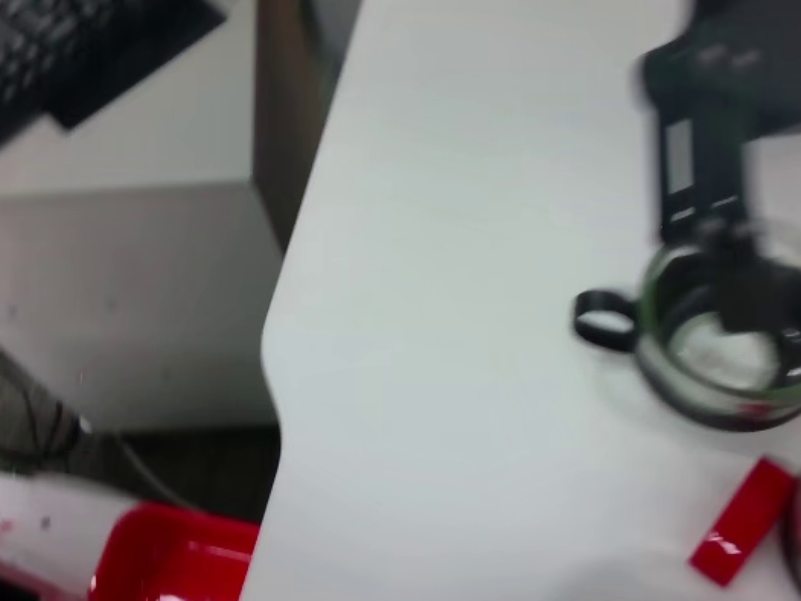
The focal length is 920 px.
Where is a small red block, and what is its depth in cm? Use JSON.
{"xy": [759, 502], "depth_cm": 33.2}
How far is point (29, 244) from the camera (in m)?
0.77
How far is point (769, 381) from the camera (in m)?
0.35
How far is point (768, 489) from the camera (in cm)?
33.4
